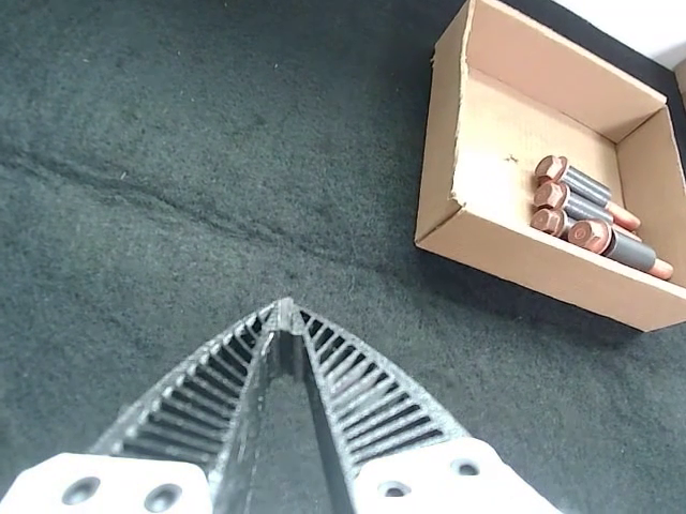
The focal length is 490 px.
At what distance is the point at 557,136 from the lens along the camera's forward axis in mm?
291

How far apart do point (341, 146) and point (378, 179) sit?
22 mm

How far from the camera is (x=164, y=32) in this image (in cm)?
20.2

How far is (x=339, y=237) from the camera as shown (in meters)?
0.196

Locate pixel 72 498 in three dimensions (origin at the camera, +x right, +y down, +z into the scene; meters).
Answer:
(-0.035, 0.033, 0.065)

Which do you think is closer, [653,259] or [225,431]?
[225,431]

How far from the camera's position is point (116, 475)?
0.068 metres

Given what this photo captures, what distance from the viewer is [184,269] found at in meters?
0.164

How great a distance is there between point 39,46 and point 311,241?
0.121 m

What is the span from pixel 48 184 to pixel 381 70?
0.540 feet

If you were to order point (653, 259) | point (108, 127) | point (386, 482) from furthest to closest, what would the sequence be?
point (653, 259), point (108, 127), point (386, 482)

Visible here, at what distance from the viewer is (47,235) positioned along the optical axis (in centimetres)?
15.1

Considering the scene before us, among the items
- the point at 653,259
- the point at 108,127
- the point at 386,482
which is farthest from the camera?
the point at 653,259

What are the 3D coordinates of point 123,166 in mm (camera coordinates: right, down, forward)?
(-72, -29, 170)

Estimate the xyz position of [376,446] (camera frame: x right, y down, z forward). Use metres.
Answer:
(0.007, 0.032, 0.080)

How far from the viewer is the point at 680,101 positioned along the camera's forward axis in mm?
379

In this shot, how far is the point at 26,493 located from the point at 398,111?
0.711 ft

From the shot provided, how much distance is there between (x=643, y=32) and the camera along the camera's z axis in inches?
14.58

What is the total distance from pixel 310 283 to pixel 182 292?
46 mm

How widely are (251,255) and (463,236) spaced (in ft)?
0.277

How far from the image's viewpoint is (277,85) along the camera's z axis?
21.6 centimetres

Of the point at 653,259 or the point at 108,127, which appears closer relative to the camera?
the point at 108,127
